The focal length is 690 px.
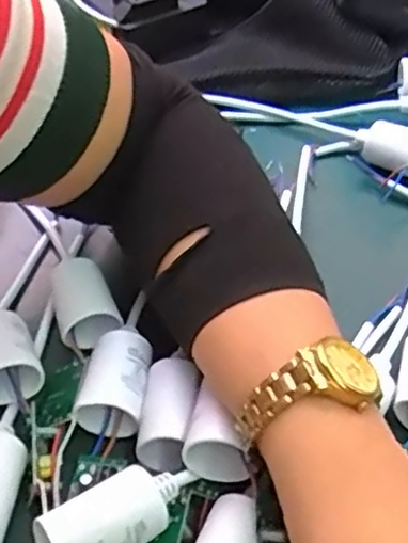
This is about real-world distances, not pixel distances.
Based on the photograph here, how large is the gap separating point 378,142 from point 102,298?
208 mm

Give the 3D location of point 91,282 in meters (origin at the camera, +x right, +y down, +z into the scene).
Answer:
(-0.057, 0.005, 0.363)

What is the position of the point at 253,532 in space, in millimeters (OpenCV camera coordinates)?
(19, 97, 258)

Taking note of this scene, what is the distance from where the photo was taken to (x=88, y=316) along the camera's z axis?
34.6 cm

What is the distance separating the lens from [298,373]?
0.784ft

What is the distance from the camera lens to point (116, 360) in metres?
0.318

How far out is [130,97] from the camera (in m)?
0.327

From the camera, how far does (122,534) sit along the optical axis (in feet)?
0.833

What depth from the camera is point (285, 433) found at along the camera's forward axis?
23.4 centimetres

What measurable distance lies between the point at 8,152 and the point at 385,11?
0.347 m

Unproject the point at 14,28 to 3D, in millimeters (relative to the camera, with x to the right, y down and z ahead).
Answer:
(-72, -94, 270)

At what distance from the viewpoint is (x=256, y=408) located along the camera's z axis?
0.798ft

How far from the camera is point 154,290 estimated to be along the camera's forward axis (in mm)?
328

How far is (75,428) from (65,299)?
74 mm

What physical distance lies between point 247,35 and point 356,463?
1.404 feet

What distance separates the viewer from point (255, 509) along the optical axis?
0.262 meters
